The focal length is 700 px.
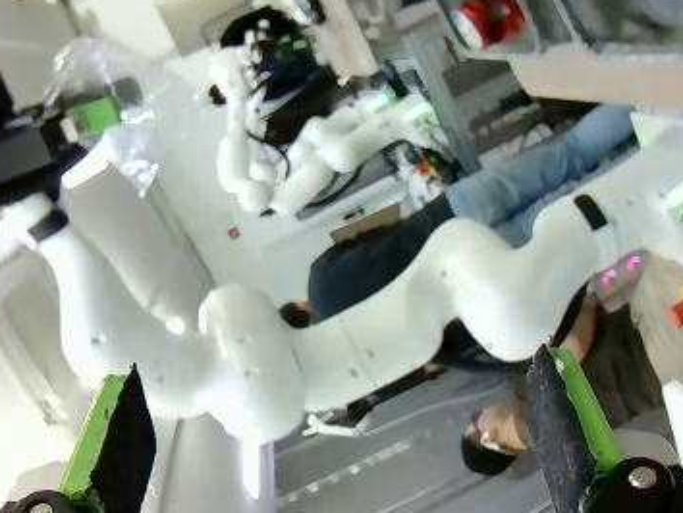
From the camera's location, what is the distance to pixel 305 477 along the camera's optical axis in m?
4.669

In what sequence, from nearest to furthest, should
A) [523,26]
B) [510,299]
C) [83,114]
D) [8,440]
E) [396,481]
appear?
1. [83,114]
2. [523,26]
3. [510,299]
4. [8,440]
5. [396,481]

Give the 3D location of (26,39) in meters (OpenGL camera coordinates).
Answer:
(-2.236, 1.510, -4.512)

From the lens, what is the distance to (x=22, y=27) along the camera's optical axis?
455.9cm

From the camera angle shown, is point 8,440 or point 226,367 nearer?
point 226,367

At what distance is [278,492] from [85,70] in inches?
176.76

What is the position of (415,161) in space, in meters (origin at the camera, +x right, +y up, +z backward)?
(0.287, 0.364, -2.699)

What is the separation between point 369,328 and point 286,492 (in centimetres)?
400.6

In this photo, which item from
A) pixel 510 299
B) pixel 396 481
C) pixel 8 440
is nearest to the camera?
pixel 510 299

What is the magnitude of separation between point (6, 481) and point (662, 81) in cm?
235.9

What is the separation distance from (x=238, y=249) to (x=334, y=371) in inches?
206.87

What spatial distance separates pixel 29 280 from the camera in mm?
3032

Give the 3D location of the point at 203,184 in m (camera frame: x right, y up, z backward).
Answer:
(-1.162, 0.602, -5.877)

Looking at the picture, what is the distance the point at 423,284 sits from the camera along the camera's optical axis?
89.7 cm

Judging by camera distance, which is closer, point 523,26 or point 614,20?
point 614,20

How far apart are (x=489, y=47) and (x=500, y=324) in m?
0.335

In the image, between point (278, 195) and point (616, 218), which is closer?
point (616, 218)

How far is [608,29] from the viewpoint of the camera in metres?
0.577

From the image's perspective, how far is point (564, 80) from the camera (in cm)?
86.2

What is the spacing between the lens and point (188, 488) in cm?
353.9

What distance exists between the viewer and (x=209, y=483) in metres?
3.839

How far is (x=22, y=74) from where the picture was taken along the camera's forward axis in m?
4.224

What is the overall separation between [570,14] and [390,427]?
447.6 cm
